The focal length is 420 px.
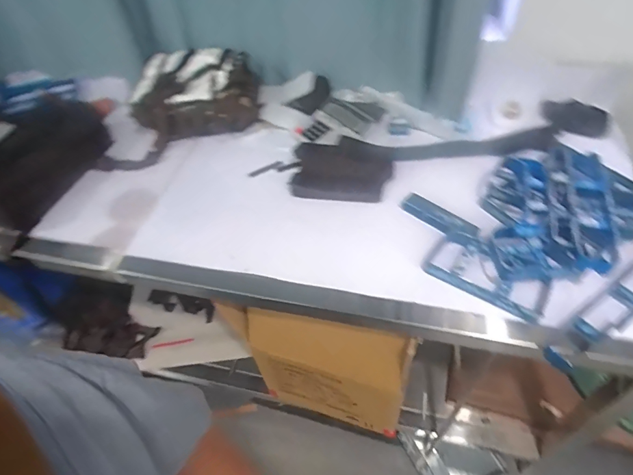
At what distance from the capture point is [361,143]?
1033mm

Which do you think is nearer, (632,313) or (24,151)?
(632,313)

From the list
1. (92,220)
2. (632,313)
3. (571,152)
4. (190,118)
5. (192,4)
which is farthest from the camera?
(192,4)

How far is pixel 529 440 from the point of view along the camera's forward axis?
116.1 centimetres

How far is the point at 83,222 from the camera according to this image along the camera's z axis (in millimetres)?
1004

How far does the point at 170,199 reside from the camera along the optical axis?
3.421 ft

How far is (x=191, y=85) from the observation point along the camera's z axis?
1154mm

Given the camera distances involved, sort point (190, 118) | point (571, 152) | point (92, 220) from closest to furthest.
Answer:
point (571, 152) < point (92, 220) < point (190, 118)

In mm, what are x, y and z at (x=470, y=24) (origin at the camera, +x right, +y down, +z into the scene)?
(356, -493, 968)

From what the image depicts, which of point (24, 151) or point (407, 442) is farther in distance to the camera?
point (407, 442)

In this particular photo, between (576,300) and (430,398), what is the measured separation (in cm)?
64.7

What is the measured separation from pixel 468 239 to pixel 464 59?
1.623ft

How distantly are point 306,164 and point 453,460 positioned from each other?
40.58 inches

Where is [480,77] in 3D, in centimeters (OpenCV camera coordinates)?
(41.7, -40.8, 106.7)

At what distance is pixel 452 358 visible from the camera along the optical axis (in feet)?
4.25

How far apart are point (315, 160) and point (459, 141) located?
364 mm

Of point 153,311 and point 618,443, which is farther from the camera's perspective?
point 153,311

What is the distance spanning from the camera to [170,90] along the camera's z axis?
1157mm

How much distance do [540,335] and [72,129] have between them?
1.22 m

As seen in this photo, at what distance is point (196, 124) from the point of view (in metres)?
1.17

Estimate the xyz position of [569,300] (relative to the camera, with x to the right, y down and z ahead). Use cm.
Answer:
(45.0, 11.1, 74.4)

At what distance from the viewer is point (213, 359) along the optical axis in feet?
4.66

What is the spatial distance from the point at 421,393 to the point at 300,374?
1.452 ft
